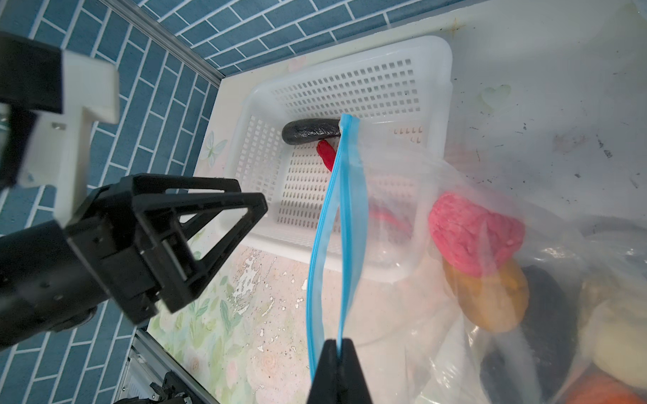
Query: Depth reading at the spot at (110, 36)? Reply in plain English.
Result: The camera sees the spot at (110, 36) at a depth of 0.608 metres.
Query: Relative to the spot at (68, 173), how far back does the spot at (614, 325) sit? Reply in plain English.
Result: The difference in camera distance, the spot at (614, 325) minus the spot at (68, 173), is 0.036 metres.
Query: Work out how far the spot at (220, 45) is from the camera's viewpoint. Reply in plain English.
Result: The camera sees the spot at (220, 45) at a depth of 0.674 metres.
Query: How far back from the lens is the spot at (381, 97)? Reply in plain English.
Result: The spot at (381, 97) lies at roughly 0.372 metres from the camera.
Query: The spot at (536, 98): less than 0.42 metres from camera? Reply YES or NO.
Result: YES
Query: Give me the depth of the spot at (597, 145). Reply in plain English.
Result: The spot at (597, 145) is at a depth of 0.251 metres.
